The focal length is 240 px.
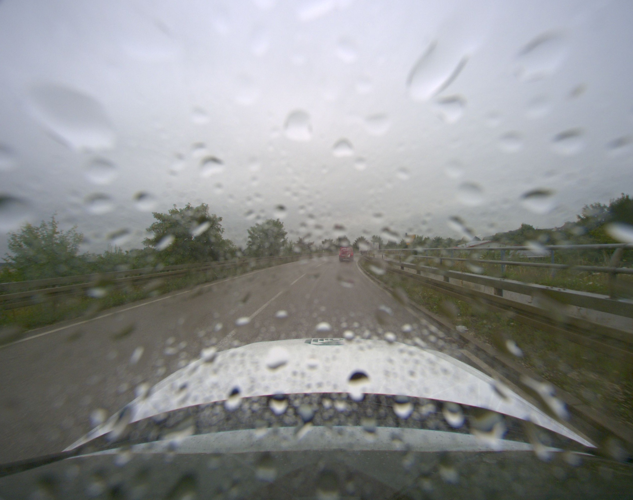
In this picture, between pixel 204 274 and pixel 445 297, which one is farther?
pixel 204 274

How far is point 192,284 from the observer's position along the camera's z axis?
10098 mm

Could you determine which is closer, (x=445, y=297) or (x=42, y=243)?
(x=445, y=297)

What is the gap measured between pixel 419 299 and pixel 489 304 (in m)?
2.41

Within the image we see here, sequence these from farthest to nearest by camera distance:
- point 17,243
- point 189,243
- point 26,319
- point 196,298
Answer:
point 189,243 → point 17,243 → point 196,298 → point 26,319

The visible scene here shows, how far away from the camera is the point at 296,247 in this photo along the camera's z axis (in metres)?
50.3

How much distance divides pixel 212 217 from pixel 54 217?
833cm

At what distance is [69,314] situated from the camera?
5.53 metres

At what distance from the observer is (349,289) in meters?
9.03

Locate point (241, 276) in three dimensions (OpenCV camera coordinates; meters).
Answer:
(-4.70, 1.61, 13.99)

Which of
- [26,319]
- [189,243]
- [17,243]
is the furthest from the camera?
[189,243]

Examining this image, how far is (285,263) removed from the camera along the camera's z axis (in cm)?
2615

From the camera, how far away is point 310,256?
3963 centimetres

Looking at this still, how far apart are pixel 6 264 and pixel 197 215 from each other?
934 cm

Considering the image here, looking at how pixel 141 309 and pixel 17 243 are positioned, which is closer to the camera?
pixel 141 309

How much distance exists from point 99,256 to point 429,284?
1468cm

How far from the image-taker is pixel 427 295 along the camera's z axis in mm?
6694

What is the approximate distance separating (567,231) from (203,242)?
40.8 meters

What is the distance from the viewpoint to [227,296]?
7.90 m

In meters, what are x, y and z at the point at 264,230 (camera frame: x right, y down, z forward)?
(-7.61, -2.45, 32.17)

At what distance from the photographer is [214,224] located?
18.2m

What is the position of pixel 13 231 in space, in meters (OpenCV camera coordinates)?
(-12.72, -0.70, 9.81)

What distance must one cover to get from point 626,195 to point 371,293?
34515mm
